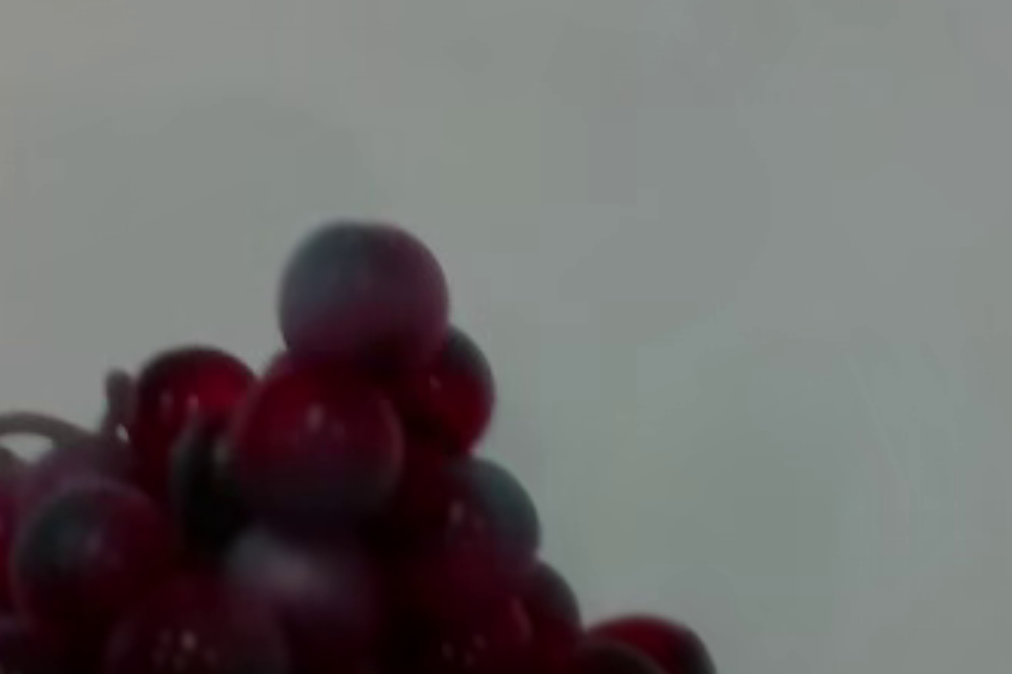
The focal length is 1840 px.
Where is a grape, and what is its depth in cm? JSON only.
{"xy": [364, 294], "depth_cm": 20.0}
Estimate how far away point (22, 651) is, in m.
0.191
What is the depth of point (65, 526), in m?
0.197
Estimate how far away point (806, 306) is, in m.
0.300
